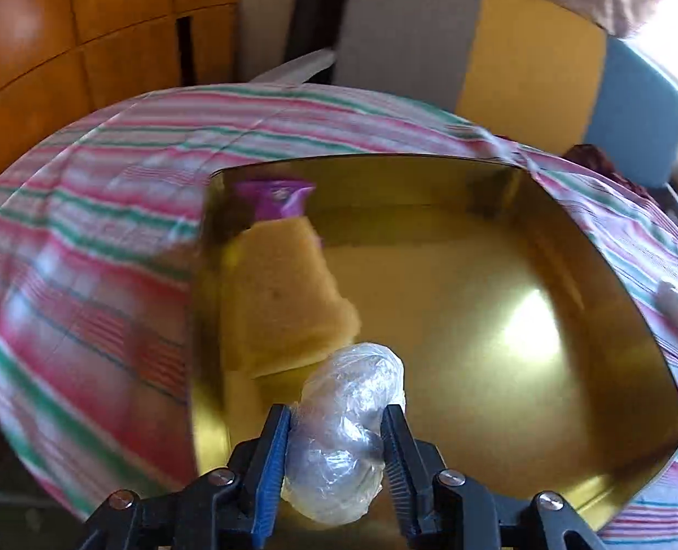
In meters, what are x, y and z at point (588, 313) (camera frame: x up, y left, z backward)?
(-0.023, -0.201, -0.217)

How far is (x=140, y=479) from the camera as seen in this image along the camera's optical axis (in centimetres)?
13.1

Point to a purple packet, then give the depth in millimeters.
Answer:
(277, 199), 227 millimeters

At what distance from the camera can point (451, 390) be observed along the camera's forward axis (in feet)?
0.598

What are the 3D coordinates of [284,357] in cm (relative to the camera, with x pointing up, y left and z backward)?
(-3.8, 2.5, -14.9)

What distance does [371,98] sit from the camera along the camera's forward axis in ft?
1.489

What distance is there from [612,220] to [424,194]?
304 millimetres

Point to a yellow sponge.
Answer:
[283,298]

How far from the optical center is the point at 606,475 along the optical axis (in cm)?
14.1

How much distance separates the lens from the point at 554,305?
0.755ft

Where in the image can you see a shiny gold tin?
(634, 336)

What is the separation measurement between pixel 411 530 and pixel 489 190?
300 mm

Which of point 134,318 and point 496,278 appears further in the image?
point 496,278

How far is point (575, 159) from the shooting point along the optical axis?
0.570 meters

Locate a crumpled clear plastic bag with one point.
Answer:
(346,429)

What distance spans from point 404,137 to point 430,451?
15.40 inches

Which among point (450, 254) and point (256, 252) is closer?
point (256, 252)

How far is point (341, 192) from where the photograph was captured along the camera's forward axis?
0.270m

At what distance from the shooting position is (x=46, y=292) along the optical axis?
0.208 m

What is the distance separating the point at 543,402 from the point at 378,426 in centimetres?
14.1
